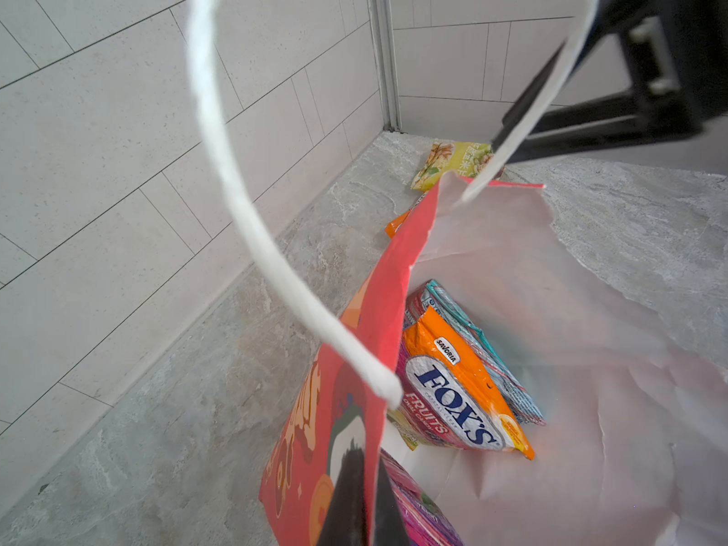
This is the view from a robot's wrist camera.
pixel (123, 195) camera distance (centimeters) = 41.3
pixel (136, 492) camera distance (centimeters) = 34.8
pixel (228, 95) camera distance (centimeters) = 48.1
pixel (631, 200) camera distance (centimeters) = 47.5
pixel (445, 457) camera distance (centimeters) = 31.1
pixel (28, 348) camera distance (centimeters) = 37.9
